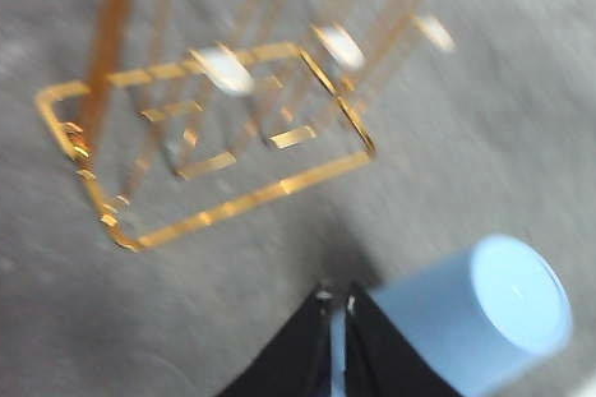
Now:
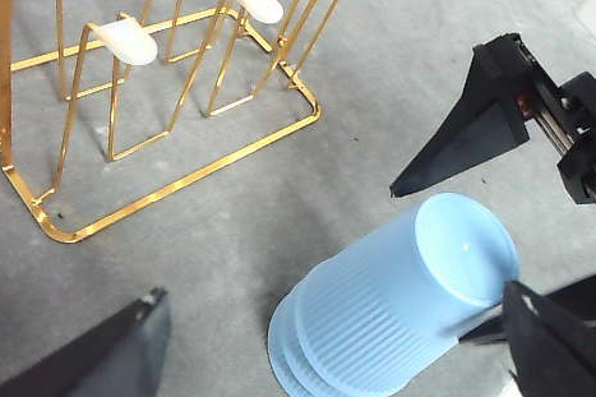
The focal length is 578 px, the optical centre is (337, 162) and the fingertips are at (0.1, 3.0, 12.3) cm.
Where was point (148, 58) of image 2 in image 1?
[242, 85]
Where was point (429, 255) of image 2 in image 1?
[484, 295]
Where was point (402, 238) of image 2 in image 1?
[455, 276]
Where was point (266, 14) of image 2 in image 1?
[347, 57]
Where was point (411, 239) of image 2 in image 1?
[465, 277]
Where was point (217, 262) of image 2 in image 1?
[266, 283]
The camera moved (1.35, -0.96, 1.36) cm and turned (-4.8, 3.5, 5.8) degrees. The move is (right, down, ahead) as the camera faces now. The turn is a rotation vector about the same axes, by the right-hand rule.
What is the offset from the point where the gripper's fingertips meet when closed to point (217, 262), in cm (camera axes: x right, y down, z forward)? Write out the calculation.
Match in image 1: (266, 283)
Lens distortion: small
Without the rotation = (266, 283) rotated by (4.8, -3.5, -5.8) degrees = (241, 242)
Parallax in x = 241 − 217 = 24 px
Pixels from centre = 241 − 337 = -96 px
Depth = (focal length × move right − pixels from centre × move ahead) ÷ parallax = (578 × 1.35 − (-96) × 1.36) ÷ 24 = (780.3 − (-130.56)) ÷ 24 = 910.86 ÷ 24 = 38.0 cm
Right of the camera = (x − centre x) × depth ÷ focal length = (217 − 337) × 38.0 ÷ 578 = -7.9 cm
Down from the camera = (y − centre y) × depth ÷ focal length = (262 − 162) × 38.0 ÷ 578 = 6.6 cm
From the fingertips = (right, down, depth) − fingertips = (-7.9, 6.6, 38.0) − (0.1, 3.0, 12.3) = (-8.0, 3.6, 25.7) cm
Between the fingers? no
